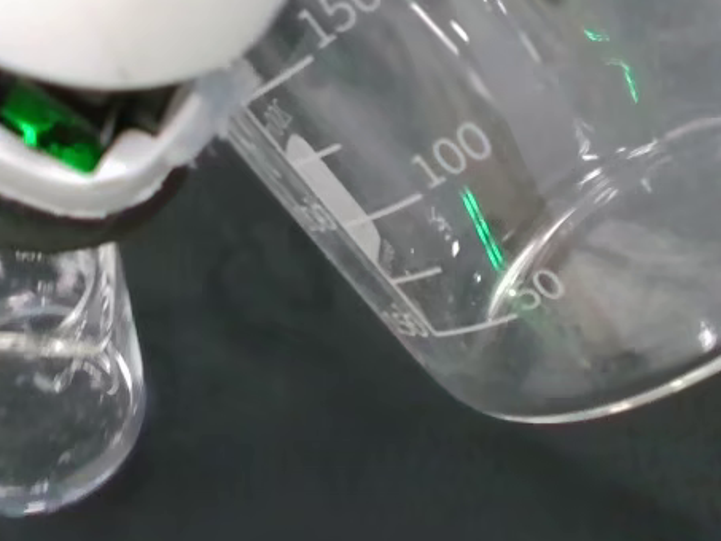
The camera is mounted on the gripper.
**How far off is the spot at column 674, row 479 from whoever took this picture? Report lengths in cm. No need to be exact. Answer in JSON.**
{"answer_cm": 30}

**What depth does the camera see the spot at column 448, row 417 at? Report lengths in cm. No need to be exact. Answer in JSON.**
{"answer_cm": 30}

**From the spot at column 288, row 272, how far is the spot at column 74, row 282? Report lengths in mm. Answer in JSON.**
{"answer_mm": 70}

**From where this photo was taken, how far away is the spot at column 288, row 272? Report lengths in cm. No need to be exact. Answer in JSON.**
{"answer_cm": 32}

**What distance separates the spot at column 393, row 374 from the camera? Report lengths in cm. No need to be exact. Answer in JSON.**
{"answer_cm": 31}

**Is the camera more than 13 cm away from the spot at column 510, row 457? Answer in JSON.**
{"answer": true}

